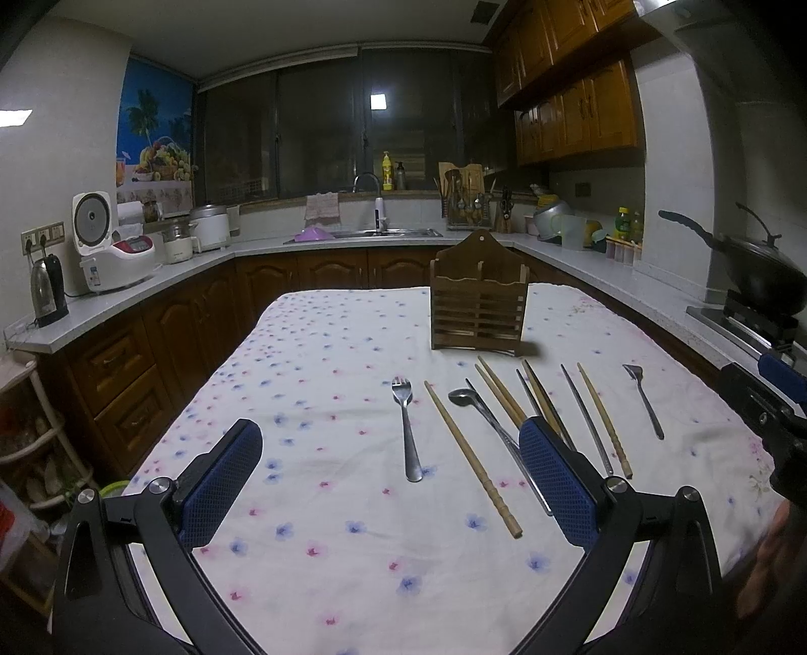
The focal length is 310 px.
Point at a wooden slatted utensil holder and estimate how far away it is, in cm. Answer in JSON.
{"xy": [478, 313], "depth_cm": 44.7}
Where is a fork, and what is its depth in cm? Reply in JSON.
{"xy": [407, 429], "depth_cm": 31.5}
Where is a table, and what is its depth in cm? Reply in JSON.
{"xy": [323, 352], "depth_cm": 48.0}
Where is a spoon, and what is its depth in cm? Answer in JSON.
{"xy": [466, 399], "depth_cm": 35.8}
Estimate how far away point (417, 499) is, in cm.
23.2
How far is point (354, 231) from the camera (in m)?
1.893
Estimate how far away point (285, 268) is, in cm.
147.1
